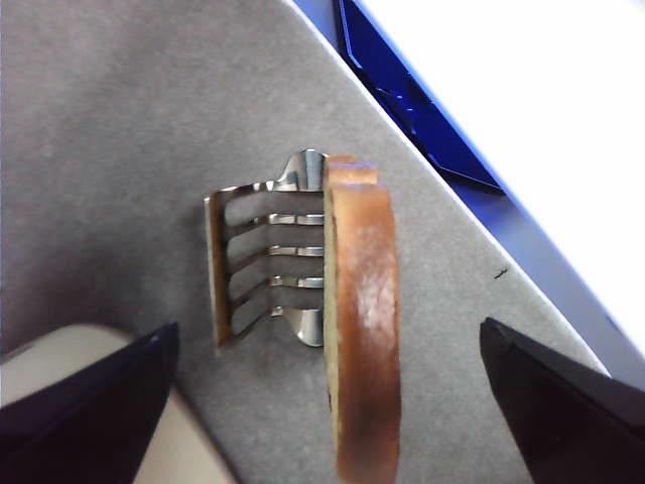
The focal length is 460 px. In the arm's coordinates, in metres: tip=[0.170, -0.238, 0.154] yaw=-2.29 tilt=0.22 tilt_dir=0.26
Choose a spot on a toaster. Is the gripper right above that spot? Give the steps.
Toaster: pixel (60, 353)
Spot straight below the gripper: (333, 352)
Offset right in the image ~ -0.159 m
Offset up in the image ~ -0.053 m
Image right, in the arm's axes = (cos(yaw), sin(yaw)) = (cos(-2.29), sin(-2.29)) = (-0.659, -0.752)
Image up, in the arm's axes = (-sin(yaw), cos(yaw)) = (0.752, -0.659)
Move = offset right * image right + offset up * image up = -0.159 * (-0.659, -0.752) + (-0.053) * (0.752, -0.659) = (0.065, 0.154) m
Goal = tip + move = (0.170, -0.238) + (0.065, 0.154) = (0.235, -0.084) m
Length of the move = sqrt(0.065**2 + 0.154**2) = 0.167 m
Lined up (within 0.02 m)? 0.167 >= 0.02, so no
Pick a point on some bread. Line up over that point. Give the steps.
Bread: pixel (364, 303)
Spot straight below the gripper: (333, 352)
Offset right in the image ~ 0.008 m
Offset up in the image ~ 0.015 m
Image right, in the arm's axes = (cos(yaw), sin(yaw)) = (cos(-2.29), sin(-2.29)) = (-0.659, -0.752)
Image up, in the arm's axes = (-sin(yaw), cos(yaw)) = (0.752, -0.659)
Move = offset right * image right + offset up * image up = 0.008 * (-0.659, -0.752) + 0.015 * (0.752, -0.659) = (0.006, -0.016) m
Goal = tip + move = (0.170, -0.238) + (0.006, -0.016) = (0.176, -0.254) m
Length of the move = sqrt(0.006**2 + (-0.016)**2) = 0.017 m
Lined up to begin with (within 0.02 m)? 0.017 < 0.02, so yes
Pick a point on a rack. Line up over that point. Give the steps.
Rack: pixel (257, 252)
Spot straight below the gripper: (333, 352)
Offset right in the image ~ -0.071 m
Offset up in the image ~ -0.010 m, after correcting for the viewing angle (in raw pixels, the point is above the landing spot)
Image right, in the arm's axes = (cos(yaw), sin(yaw)) = (cos(-2.29), sin(-2.29)) = (-0.659, -0.752)
Image up, in the arm's axes = (-sin(yaw), cos(yaw)) = (0.752, -0.659)
Move = offset right * image right + offset up * image up = -0.071 * (-0.659, -0.752) + (-0.010) * (0.752, -0.659) = (0.039, 0.060) m
Goal = tip + move = (0.170, -0.238) + (0.039, 0.060) = (0.209, -0.178) m
Length of the move = sqrt(0.039**2 + 0.060**2) = 0.072 m
Lined up to begin with (within 0.02 m)? 0.072 >= 0.02, so no
